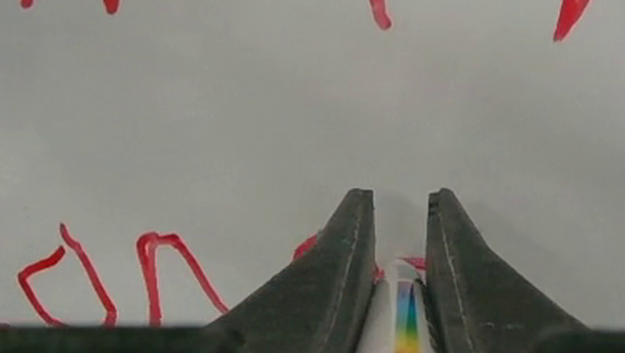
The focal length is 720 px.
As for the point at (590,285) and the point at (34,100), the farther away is the point at (34,100).
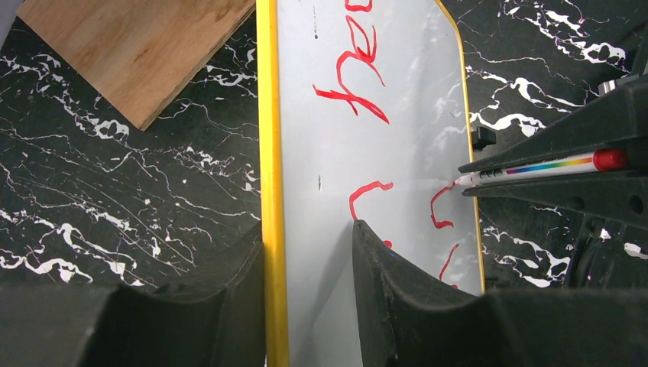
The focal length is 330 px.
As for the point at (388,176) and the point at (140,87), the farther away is the point at (140,87).
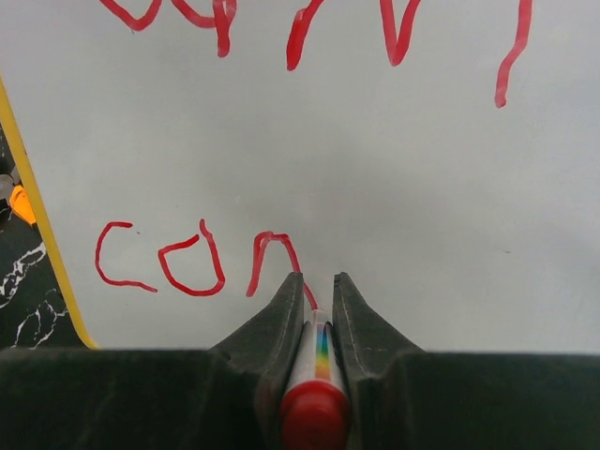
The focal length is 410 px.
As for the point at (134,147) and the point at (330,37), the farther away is the point at (134,147).
